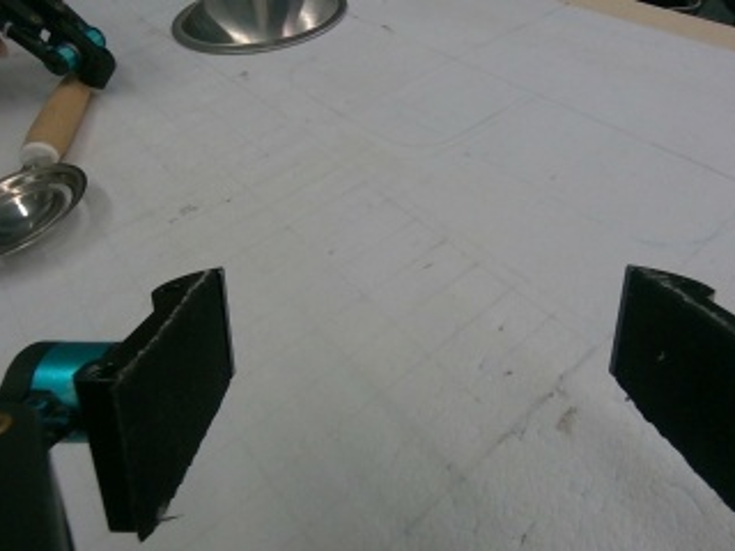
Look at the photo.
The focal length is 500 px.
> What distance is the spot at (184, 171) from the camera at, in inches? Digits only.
11
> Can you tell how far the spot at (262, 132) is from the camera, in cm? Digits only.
30
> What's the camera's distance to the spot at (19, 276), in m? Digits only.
0.23
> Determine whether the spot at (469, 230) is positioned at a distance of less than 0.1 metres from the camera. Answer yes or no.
No.
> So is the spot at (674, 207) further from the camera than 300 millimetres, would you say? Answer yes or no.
No.
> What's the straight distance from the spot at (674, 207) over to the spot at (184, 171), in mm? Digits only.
250
